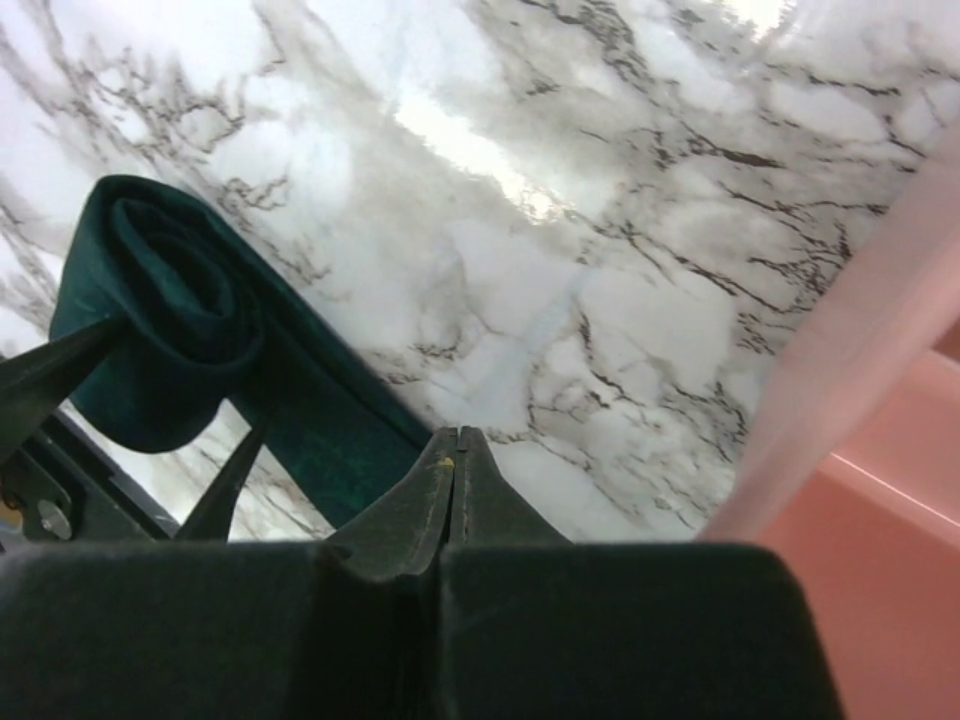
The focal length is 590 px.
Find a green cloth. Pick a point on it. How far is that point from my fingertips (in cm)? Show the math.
Where the fingertips would meet: pixel (459, 441), depth ≈ 14.9 cm
Green cloth: pixel (221, 326), depth ≈ 18.7 cm
Forward = object depth - fingertip depth = 18.7 - 14.9 = 3.8 cm
Right of the fingertips ≈ -7.8 cm
Down from the fingertips ≈ -3.1 cm
Distance = √(forward² + right² + down²) = √(3.8² + (-7.8)² + (-3.1)²) = 9.2 cm
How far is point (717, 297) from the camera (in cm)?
14.5
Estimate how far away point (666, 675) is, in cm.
2.9
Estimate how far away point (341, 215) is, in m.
0.187
